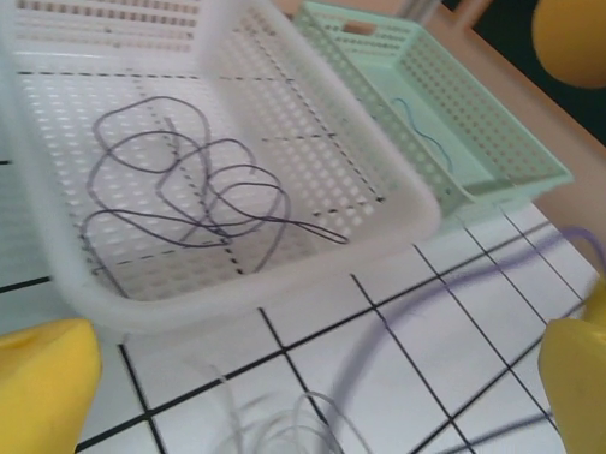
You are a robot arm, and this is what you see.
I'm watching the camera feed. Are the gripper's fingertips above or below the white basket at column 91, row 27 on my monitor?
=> below
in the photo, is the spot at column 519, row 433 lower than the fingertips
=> yes
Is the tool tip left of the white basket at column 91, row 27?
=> no
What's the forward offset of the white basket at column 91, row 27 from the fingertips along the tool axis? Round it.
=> 38 centimetres
